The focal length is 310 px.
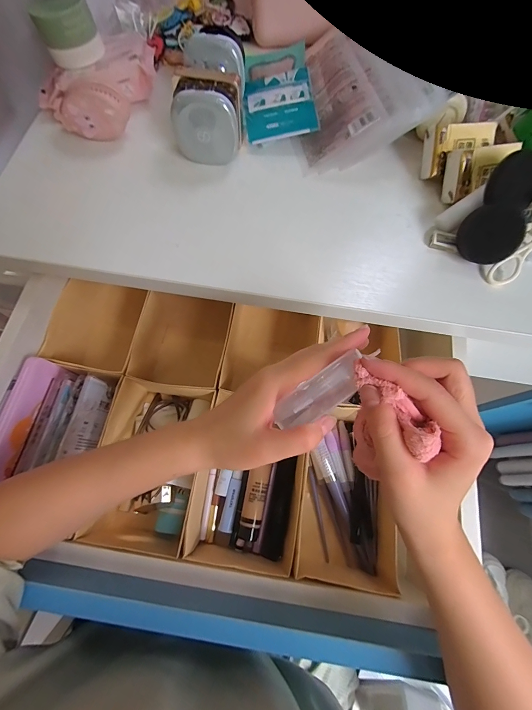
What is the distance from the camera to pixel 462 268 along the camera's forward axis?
0.345m

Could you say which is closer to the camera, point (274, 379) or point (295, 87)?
point (274, 379)

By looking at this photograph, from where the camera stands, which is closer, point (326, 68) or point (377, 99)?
point (377, 99)

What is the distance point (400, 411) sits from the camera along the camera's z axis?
7.22 inches

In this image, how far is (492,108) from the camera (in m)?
0.378

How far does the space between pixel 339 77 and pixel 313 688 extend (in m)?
0.664

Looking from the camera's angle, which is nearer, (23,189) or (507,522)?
(23,189)

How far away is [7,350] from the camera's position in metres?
0.350

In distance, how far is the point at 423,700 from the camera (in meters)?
0.357

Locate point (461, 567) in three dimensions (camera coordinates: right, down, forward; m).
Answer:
(0.124, 0.135, 0.195)

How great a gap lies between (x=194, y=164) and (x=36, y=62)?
0.336m

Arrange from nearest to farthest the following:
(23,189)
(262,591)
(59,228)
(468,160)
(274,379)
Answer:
(274,379)
(262,591)
(468,160)
(23,189)
(59,228)

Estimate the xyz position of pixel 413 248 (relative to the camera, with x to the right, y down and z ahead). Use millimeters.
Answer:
(172, -125, 359)

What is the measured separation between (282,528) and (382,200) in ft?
1.383

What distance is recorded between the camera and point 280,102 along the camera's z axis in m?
0.401

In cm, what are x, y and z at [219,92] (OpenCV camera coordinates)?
(-5.0, -28.1, 32.8)

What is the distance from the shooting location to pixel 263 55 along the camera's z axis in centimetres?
45.3

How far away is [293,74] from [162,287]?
0.344m

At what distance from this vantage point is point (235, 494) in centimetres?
38.0

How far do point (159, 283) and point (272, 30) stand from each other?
0.417 metres

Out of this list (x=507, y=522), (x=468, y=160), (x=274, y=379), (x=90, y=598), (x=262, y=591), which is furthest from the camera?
(x=507, y=522)

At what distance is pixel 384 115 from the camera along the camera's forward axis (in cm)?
34.7

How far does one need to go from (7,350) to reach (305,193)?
39.8 cm
